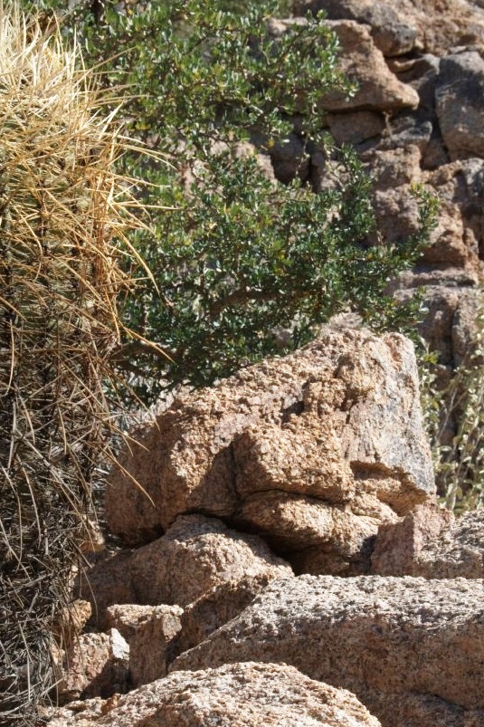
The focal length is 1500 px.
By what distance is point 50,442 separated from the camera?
414cm

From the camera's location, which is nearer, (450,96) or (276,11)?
(450,96)

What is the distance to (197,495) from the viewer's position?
5.81 m

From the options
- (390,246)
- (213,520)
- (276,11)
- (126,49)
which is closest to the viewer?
(213,520)

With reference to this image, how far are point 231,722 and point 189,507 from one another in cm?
190

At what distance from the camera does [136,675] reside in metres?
5.26

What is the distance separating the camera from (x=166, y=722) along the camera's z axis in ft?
13.4

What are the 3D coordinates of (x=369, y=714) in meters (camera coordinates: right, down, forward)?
(0.36, 0.98, 4.16)

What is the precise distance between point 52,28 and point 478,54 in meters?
4.90

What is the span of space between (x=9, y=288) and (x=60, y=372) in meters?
0.29

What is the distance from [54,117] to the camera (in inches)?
165

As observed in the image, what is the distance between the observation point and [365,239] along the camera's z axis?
909cm

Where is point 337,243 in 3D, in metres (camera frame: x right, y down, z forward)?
(0.48, -0.60, 7.57)

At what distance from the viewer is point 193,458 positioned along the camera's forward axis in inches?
228

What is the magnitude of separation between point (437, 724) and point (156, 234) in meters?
2.30

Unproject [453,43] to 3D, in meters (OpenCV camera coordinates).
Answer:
(1.61, -2.42, 11.54)

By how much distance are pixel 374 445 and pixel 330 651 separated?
5.82 ft

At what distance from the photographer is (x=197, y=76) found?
7.41 m

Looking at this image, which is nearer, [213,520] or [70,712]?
[70,712]

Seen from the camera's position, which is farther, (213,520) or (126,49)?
(126,49)

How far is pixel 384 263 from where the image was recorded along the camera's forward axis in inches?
303

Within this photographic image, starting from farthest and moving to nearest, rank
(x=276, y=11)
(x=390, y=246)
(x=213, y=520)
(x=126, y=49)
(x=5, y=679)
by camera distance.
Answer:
(x=276, y=11) > (x=390, y=246) > (x=126, y=49) > (x=213, y=520) > (x=5, y=679)

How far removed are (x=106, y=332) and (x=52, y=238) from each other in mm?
390
